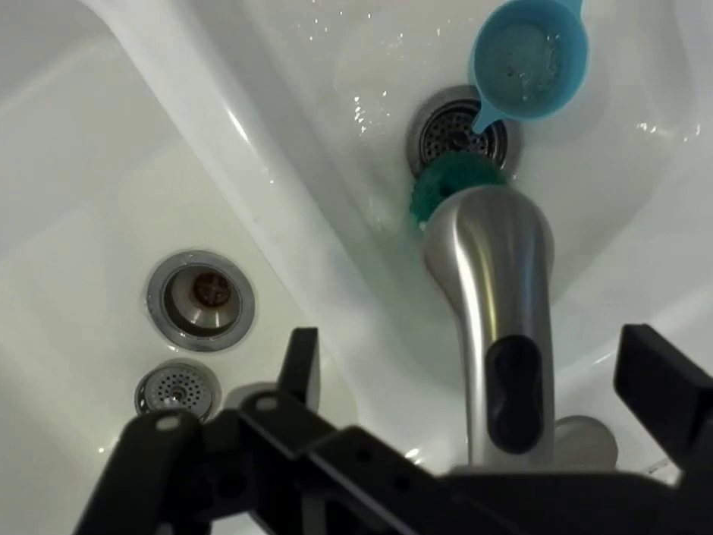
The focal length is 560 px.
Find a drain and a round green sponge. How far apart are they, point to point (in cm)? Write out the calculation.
Drain: at (440, 130), depth ≈ 54.5 cm
Round green sponge: at (463, 169), depth ≈ 53.0 cm
Difference across the image ≈ 4.6 cm
Depth difference = 54.5 − 53.0 = 1.5 cm
Distance = √(difference across the image² + depth difference²) = √(4.6² + 1.5²) = 4.8 cm
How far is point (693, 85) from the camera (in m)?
0.520
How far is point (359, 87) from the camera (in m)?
0.526
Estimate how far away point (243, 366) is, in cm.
61.2
